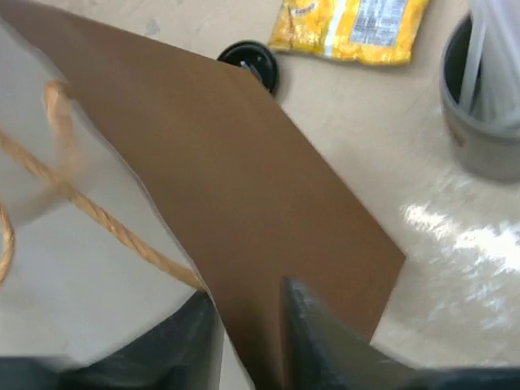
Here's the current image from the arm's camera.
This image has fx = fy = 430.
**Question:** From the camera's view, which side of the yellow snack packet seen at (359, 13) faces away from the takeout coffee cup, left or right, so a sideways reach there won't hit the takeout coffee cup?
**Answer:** left

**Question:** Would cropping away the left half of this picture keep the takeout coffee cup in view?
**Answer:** yes

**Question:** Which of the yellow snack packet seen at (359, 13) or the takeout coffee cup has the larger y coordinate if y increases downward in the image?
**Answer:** the takeout coffee cup

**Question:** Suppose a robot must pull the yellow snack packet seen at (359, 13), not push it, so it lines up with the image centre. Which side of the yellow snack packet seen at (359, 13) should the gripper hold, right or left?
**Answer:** left

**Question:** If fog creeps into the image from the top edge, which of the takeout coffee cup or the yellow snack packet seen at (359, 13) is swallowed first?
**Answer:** the yellow snack packet

